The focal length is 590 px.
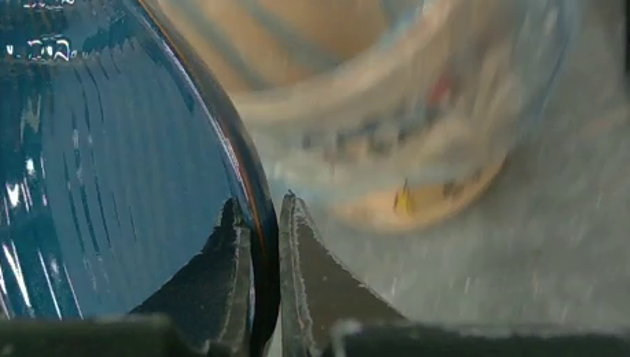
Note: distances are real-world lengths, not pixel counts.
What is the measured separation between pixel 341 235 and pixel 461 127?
22.4 cm

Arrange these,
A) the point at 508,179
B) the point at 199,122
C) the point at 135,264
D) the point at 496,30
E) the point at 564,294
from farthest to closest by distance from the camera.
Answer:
1. the point at 508,179
2. the point at 564,294
3. the point at 496,30
4. the point at 135,264
5. the point at 199,122

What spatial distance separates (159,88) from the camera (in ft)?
0.55

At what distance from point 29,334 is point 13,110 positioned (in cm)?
18.6

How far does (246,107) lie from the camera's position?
35.1 centimetres

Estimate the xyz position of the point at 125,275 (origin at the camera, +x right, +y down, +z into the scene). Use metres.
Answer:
(-0.064, 0.033, 0.199)

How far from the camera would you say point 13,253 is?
215 mm

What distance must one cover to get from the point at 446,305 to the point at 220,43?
28.0cm

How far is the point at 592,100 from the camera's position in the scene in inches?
20.43

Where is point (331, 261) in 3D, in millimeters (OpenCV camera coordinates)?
(3, 14, 101)

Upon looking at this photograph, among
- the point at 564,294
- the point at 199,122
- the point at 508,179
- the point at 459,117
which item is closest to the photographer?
the point at 199,122

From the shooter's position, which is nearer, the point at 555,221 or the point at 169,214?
the point at 169,214

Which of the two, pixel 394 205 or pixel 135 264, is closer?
pixel 135 264

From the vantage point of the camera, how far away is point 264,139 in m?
0.38

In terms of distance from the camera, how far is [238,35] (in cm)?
47.9

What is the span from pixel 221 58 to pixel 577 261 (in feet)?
1.04

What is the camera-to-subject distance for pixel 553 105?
1.746 ft

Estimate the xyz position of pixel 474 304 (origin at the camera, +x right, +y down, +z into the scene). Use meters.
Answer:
(0.125, 0.099, 0.487)

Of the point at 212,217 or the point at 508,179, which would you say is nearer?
the point at 212,217

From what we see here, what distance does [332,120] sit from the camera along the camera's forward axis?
13.84 inches

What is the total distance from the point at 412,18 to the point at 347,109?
0.202ft

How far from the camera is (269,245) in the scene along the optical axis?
0.370ft

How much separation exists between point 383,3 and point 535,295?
0.882 ft
